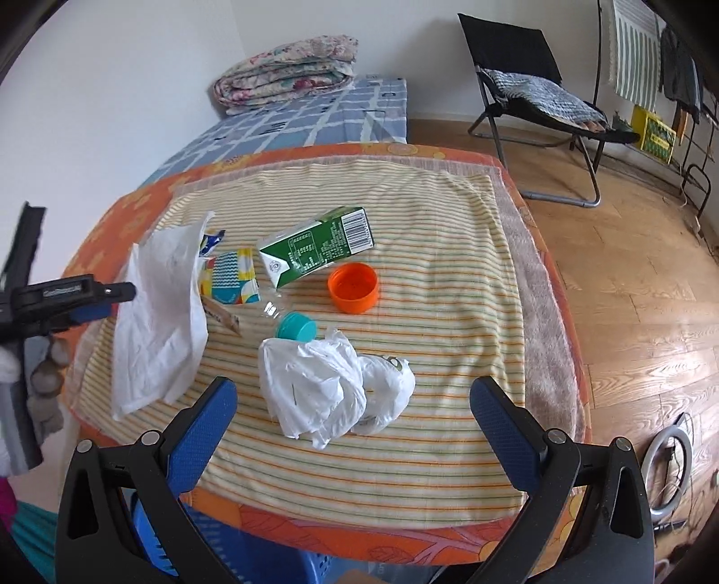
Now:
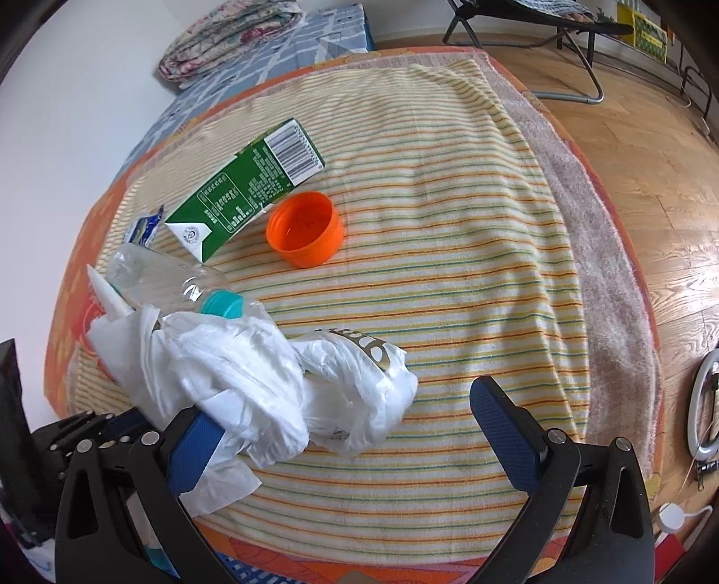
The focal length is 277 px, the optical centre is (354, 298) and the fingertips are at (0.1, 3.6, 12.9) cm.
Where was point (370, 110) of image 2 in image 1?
[406, 207]
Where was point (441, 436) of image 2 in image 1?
[425, 430]
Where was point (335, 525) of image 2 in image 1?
[342, 492]
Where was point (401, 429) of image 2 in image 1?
[399, 422]
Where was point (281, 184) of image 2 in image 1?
[343, 250]
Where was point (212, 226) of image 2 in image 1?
[290, 265]
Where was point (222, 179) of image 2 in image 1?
[307, 235]
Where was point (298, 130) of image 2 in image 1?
[363, 217]
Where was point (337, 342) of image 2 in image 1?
[372, 358]
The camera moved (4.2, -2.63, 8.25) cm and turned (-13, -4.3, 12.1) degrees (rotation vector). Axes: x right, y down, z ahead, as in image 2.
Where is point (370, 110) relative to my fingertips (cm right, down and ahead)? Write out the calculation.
In image 1: (406, 207)
Lens distortion: noticeable, but triangulation still works here
Without the rotation = (406, 207) rotated by (13, 4.3, -12.1) degrees = (405, 116)
Shift in x = 405 - 370 = 35 px
Pixels from centre = 405 - 354 = 51 px
Depth = (focal length * move right - pixels from centre * move ahead) / shift = (277 * 4.2 - 51 * 8.25) / 35 = (1163.4 - 420.75) / 35 = 742.65 / 35 = 21.2 cm
Right of the camera ~ 1.5 cm
Down from the camera ~ -17.3 cm
From the fingertips = (right, down, depth) - fingertips = (1.5, -17.3, 21.2) - (0.1, 3.6, 12.9) = (1.4, -20.9, 8.3) cm
Between the fingers? no
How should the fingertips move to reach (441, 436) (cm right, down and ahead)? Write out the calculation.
In image 1: (425, 430)
Lens distortion: noticeable, but triangulation still works here
Without the rotation = (425, 430) rotated by (13, 4.3, -12.1) degrees = (460, 343)
Shift in y = 343 - 436 = -93 px
Pixels from centre = 343 - 298 = 45 px
Depth = (focal length * move down - pixels from centre * move ahead) / shift = (277 * (-2.63) - 45 * 8.25) / (-93) = (-728.51 - 371.25) / (-93) = -1099.76 / (-93) = 11.8 cm
Right of the camera ~ 4.2 cm
Down from the camera ~ 6.7 cm
From the fingertips = (right, down, depth) - fingertips = (4.2, 6.7, 11.8) - (0.1, 3.6, 12.9) = (4.1, 3.1, -1.1) cm
Between the fingers? no
